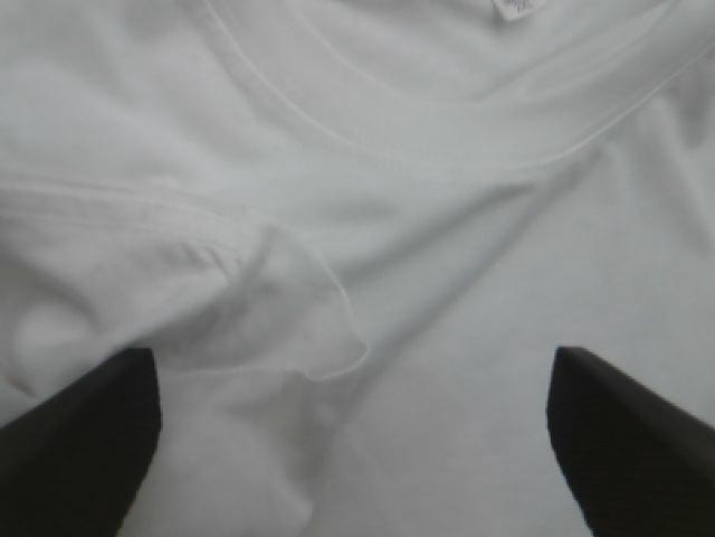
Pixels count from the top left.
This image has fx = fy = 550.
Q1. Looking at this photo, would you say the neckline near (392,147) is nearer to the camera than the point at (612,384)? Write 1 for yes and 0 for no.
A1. 0

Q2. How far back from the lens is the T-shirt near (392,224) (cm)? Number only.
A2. 17.1

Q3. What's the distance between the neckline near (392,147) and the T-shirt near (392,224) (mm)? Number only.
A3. 24

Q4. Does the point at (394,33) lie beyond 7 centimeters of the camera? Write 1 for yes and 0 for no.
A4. 1

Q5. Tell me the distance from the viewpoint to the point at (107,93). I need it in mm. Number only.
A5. 152

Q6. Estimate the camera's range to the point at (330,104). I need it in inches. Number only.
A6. 6.5

